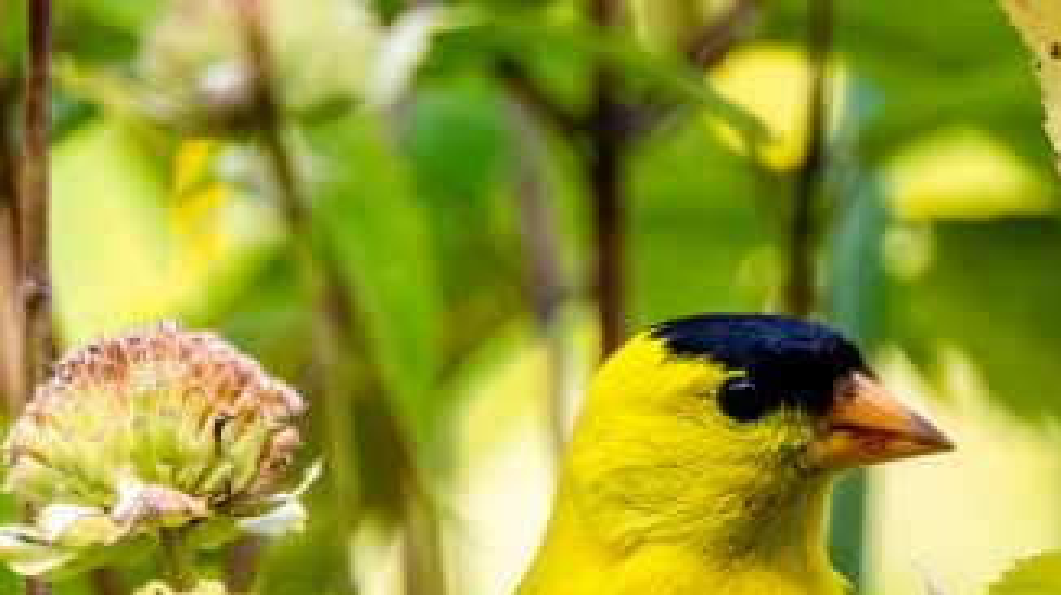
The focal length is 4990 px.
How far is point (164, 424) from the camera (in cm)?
44.5
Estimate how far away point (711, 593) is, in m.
0.599
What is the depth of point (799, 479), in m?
0.613
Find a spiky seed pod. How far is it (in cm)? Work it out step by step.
Position in the image: (154, 430)
Edges: (4, 443), (297, 414)
Size in the image = √((297 − 4)² + (443 − 414)²) = 294 px
Actual size ≈ 2.6 cm
Depth = focal length × actual size / size in the image = 4990 × 2.6 / 294 = 44.1 cm
